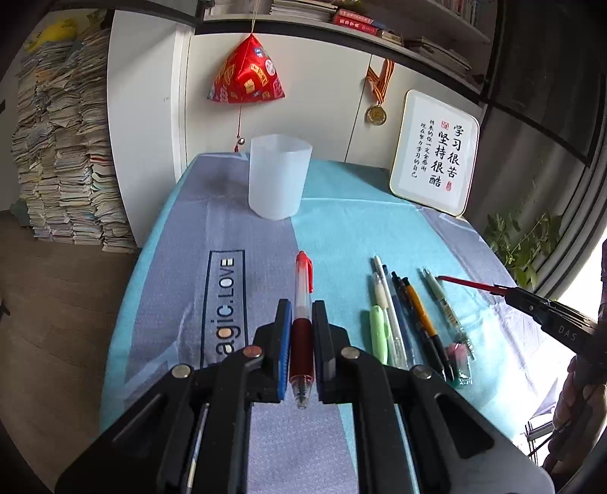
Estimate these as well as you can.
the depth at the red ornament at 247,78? 15.3 in
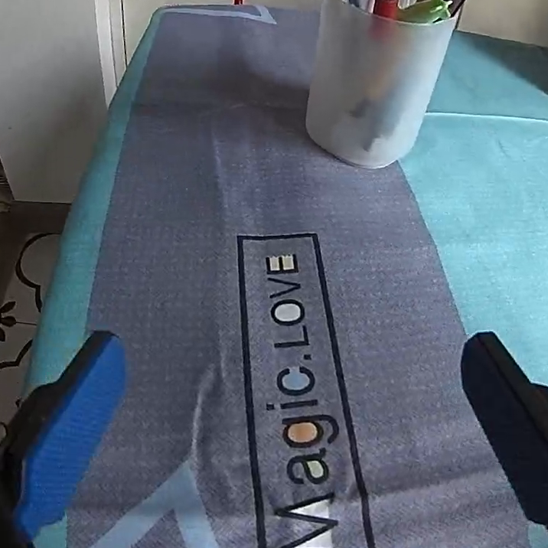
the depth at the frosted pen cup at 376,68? 9.1 in
